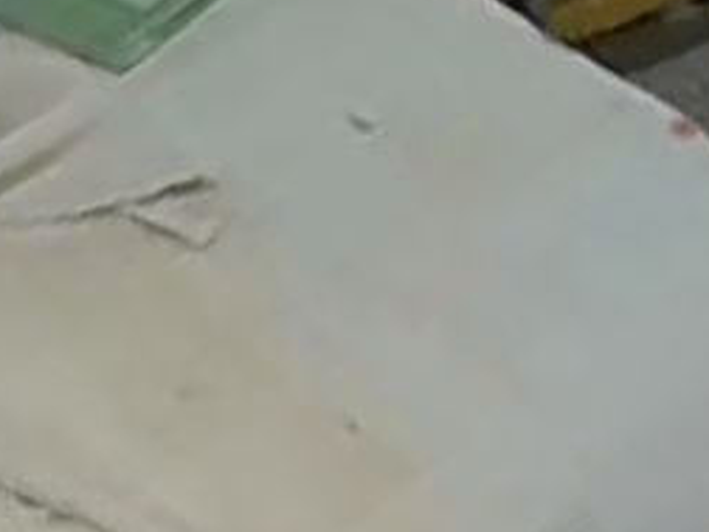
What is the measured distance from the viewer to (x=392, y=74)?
66.3 centimetres

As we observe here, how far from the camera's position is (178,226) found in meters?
0.595

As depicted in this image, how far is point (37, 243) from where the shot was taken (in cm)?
58.0

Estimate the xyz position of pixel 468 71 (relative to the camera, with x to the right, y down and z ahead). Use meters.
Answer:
(0.035, -0.060, 0.669)

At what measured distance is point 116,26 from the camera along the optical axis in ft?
2.179

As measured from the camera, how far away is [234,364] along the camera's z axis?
0.555 meters

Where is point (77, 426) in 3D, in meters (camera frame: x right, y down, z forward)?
(-0.068, 0.040, 0.523)

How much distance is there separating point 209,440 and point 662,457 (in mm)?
111

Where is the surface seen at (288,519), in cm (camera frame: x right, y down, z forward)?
(-1.6, 6.0, 51.1)

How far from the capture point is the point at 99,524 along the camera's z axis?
1.634 ft

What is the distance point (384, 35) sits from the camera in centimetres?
67.9

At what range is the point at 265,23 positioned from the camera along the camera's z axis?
67.6 centimetres

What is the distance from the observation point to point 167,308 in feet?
1.872
